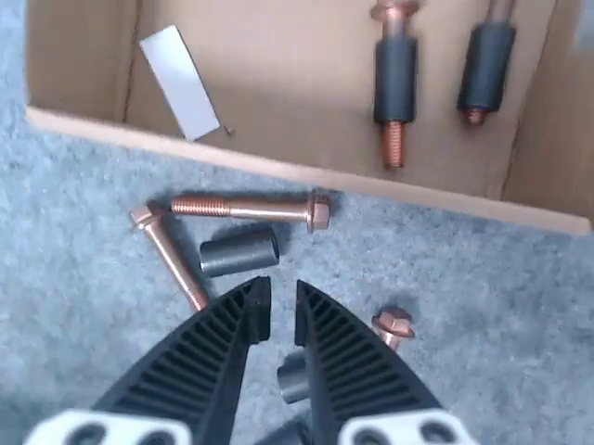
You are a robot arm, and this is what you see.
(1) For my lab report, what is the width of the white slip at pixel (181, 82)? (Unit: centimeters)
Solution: ~2 centimeters.
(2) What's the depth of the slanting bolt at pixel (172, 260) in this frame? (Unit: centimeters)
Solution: ~20 centimeters.
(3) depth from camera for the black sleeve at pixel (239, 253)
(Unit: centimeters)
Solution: ~19 centimeters.
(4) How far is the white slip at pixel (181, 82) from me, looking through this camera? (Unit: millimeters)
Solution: ~194 millimeters.
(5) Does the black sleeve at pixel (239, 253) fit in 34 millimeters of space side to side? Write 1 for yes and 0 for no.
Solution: 1
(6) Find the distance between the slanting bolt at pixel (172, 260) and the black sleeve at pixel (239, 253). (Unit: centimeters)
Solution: ~3 centimeters.
